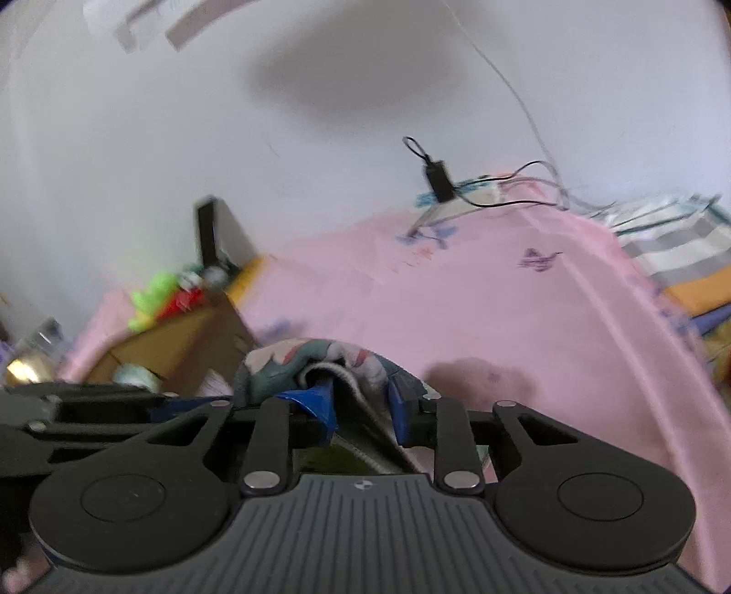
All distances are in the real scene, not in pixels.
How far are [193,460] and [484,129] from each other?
2.275 ft

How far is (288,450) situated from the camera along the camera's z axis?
7.2 centimetres

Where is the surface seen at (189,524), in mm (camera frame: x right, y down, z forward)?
(-31, 40, 45)

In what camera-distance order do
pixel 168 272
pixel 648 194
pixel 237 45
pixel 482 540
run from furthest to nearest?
pixel 168 272
pixel 648 194
pixel 237 45
pixel 482 540

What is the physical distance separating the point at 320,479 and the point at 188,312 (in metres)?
0.41

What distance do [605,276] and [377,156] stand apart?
0.49 meters

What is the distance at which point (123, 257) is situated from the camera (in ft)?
2.65

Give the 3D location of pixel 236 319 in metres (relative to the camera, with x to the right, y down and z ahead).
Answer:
(-0.153, 0.024, 0.385)

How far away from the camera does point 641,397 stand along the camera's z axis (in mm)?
179

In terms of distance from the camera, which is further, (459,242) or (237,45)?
(237,45)

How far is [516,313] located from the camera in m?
0.32

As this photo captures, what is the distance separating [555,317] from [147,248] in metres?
0.94

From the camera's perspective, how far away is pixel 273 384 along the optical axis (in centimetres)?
12.9

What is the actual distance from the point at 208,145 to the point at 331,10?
389 mm

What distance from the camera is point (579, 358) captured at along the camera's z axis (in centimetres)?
23.8

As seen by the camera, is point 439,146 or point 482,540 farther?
point 439,146

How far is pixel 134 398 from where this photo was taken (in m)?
0.13

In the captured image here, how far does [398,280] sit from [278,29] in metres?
0.55

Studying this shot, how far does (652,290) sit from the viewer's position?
347 millimetres

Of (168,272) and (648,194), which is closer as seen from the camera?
(648,194)

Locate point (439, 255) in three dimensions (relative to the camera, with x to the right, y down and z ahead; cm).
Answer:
(10.4, -6.2, 47.2)

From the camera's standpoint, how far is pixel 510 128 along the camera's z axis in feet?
1.88

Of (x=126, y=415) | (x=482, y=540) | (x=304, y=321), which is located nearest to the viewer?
(x=482, y=540)
